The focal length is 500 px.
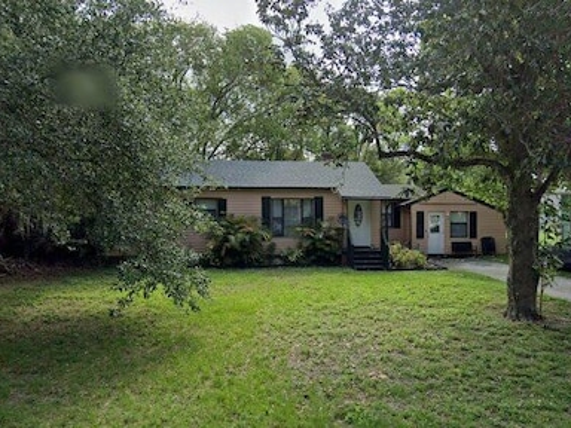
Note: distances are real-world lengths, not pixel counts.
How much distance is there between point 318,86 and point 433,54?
2.09 metres

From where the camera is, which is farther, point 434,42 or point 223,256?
point 223,256

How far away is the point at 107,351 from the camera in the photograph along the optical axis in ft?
21.8

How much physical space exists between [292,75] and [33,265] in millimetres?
10973

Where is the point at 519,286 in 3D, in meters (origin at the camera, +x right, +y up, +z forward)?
(3.63, -1.12, 7.52)

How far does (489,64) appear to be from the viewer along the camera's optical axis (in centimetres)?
489

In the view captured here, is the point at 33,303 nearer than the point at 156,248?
No

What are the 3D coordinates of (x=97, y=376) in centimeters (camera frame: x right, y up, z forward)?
(-208, -181, 570)

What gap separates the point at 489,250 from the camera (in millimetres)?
19361

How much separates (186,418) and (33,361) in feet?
9.26

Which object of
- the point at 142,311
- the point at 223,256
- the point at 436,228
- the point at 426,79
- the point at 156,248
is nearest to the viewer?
the point at 426,79

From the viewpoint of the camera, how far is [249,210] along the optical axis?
17.5 metres

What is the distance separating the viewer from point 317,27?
23.6 feet

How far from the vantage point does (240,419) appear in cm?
441

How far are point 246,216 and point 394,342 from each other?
11120 millimetres

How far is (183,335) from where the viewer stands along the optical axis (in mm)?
7265

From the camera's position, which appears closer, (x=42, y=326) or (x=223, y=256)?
(x=42, y=326)

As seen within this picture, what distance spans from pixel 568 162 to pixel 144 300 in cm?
787

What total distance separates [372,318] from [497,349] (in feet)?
7.16

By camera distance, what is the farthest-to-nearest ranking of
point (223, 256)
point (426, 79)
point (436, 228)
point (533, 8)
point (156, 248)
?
point (436, 228) > point (223, 256) > point (156, 248) > point (426, 79) > point (533, 8)

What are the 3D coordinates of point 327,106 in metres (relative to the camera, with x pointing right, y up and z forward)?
(0.62, 1.56, 7.22)

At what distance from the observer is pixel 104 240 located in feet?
23.4

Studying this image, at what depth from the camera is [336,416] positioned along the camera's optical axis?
4463 millimetres
